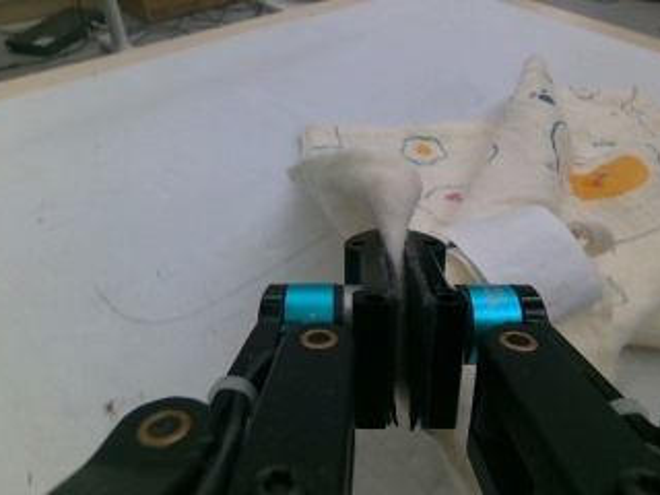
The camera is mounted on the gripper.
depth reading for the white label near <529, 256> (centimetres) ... 14.1
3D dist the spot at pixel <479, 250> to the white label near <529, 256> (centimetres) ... 1.6
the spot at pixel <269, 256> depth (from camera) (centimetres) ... 20.3
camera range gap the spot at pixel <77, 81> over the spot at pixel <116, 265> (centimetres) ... 11.9
